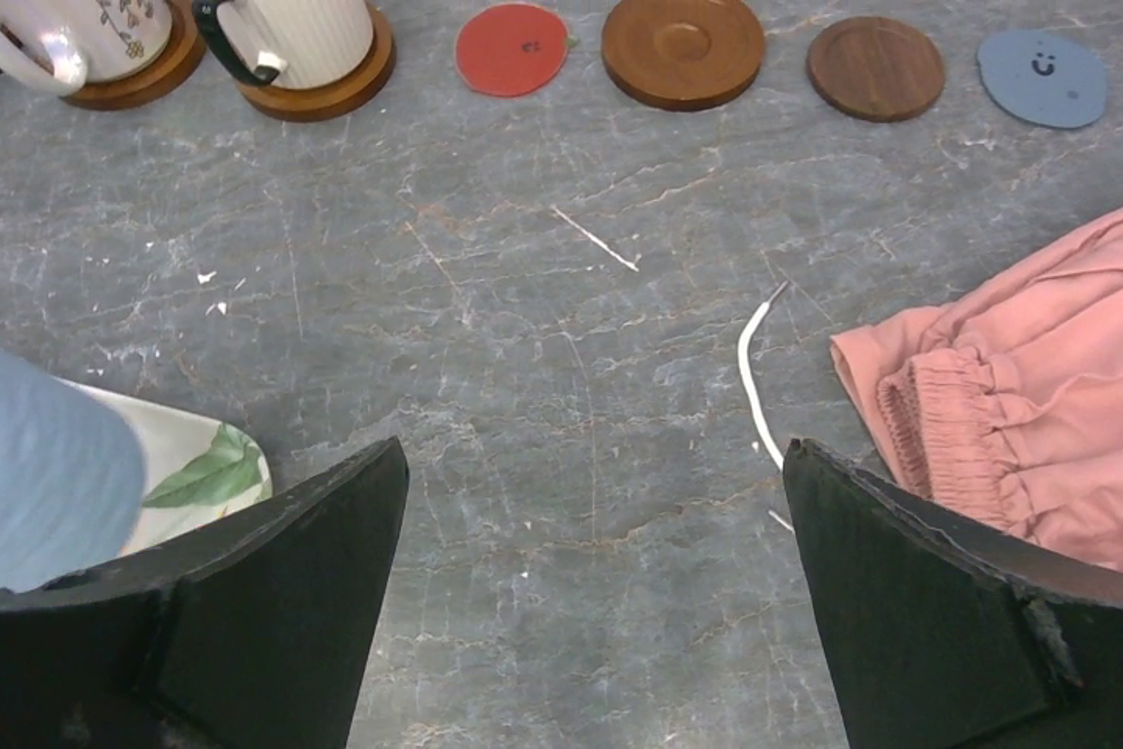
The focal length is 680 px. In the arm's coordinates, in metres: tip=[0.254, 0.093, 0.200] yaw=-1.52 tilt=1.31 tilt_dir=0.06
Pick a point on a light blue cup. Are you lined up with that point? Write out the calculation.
Light blue cup: at (41, 448)
Where the gripper would land if lowered vertically: (606, 574)
Gap right in the image ≈ -0.183 m
Gap up in the image ≈ 0.021 m
Image right, in the arm's axes = (cos(yaw), sin(yaw)) = (cos(-1.52), sin(-1.52)) = (0.051, -0.999)
Image up, in the arm's axes = (-sin(yaw), cos(yaw)) = (0.999, 0.051)
Move = gap right × image right + gap up × image up = -0.183 × (0.051, -0.999) + 0.021 × (0.999, 0.051) = (0.012, 0.184) m
Goal = tip + move = (0.254, 0.093) + (0.012, 0.184) = (0.266, 0.277) m
Length of the move = √(0.012² + 0.184²) = 0.184 m
Lined up (within 0.02 m)? 0.184 ≥ 0.02, so no
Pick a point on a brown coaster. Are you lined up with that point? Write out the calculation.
Brown coaster: at (683, 46)
Where the gripper would land if lowered vertically: (606, 574)
Gap right in the image ≈ 0.053 m
Gap up in the image ≈ 0.343 m
Image right, in the arm's axes = (cos(yaw), sin(yaw)) = (cos(-1.52), sin(-1.52)) = (0.051, -0.999)
Image up, in the arm's axes = (-sin(yaw), cos(yaw)) = (0.999, 0.051)
Move = gap right × image right + gap up × image up = 0.053 × (0.051, -0.999) + 0.343 × (0.999, 0.051) = (0.345, -0.035) m
Goal = tip + move = (0.254, 0.093) + (0.345, -0.035) = (0.599, 0.058) m
Length of the move = √(0.345² + (-0.035)²) = 0.347 m
Lined up (within 0.02 m)? 0.347 ≥ 0.02, so no
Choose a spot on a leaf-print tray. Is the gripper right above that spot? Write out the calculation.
Leaf-print tray: at (206, 464)
Where the gripper would land if lowered vertically: (606, 574)
Gap right in the image ≈ -0.207 m
Gap up in the image ≈ 0.054 m
Image right, in the arm's axes = (cos(yaw), sin(yaw)) = (cos(-1.52), sin(-1.52)) = (0.051, -0.999)
Image up, in the arm's axes = (-sin(yaw), cos(yaw)) = (0.999, 0.051)
Move = gap right × image right + gap up × image up = -0.207 × (0.051, -0.999) + 0.054 × (0.999, 0.051) = (0.043, 0.210) m
Goal = tip + move = (0.254, 0.093) + (0.043, 0.210) = (0.297, 0.303) m
Length of the move = √(0.043² + 0.210²) = 0.214 m
Lined up (within 0.02 m)? 0.214 ≥ 0.02, so no
